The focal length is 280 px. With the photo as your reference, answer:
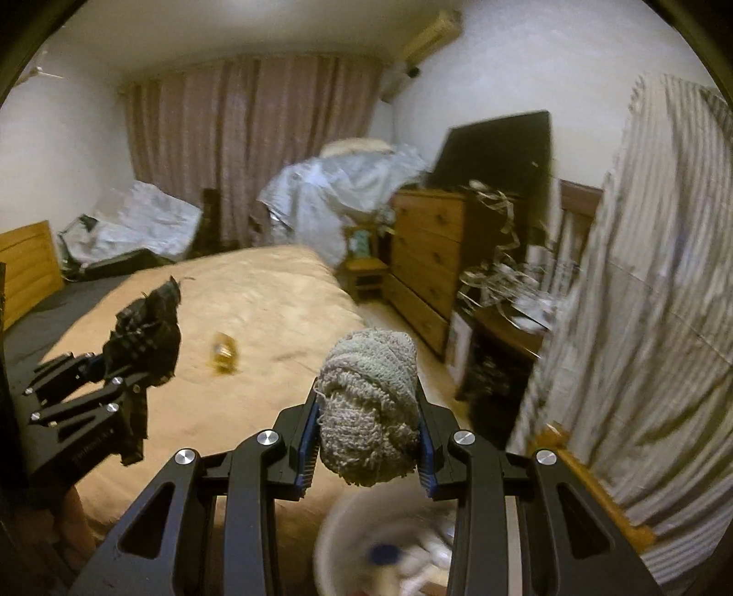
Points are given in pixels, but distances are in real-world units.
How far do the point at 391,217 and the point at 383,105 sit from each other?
5.238 feet

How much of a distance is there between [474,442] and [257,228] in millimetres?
2818

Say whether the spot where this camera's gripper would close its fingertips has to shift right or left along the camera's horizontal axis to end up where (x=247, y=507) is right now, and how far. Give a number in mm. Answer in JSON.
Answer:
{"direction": "left", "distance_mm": 29}

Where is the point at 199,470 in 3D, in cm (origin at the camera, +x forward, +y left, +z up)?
(6.0, 4.8, -4.6)

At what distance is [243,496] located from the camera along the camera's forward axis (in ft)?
0.172

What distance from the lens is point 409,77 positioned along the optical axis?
6.393ft

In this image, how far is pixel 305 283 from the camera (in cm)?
94.9

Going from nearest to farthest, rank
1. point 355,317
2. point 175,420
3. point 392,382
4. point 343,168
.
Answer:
point 392,382
point 175,420
point 355,317
point 343,168

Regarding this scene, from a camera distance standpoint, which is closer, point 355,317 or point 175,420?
point 175,420

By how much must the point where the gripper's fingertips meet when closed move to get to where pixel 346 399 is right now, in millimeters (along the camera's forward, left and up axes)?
(-36, 8, 6)

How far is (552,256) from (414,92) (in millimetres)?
2054

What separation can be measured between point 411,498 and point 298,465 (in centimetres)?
34.1

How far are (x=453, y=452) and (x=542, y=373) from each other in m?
0.721

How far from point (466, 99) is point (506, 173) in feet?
2.699

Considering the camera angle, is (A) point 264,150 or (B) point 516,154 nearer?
(B) point 516,154

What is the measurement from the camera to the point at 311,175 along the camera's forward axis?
202.6 centimetres

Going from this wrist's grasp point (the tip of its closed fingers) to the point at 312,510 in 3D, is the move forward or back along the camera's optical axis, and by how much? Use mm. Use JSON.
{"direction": "forward", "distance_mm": 146}

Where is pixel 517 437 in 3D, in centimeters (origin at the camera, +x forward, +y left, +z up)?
(63.7, -41.6, -35.2)

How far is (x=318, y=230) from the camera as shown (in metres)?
2.045

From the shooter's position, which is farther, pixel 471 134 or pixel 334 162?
pixel 334 162

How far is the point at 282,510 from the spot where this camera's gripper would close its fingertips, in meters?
0.275

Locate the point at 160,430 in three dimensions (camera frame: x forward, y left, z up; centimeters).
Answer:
(33.2, 33.6, -19.6)

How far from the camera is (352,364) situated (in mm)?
98

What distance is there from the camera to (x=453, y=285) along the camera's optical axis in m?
1.241

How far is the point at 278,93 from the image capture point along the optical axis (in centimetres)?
203.4

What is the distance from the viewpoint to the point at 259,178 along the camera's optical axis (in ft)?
7.714

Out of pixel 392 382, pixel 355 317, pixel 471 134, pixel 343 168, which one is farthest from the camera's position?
pixel 343 168
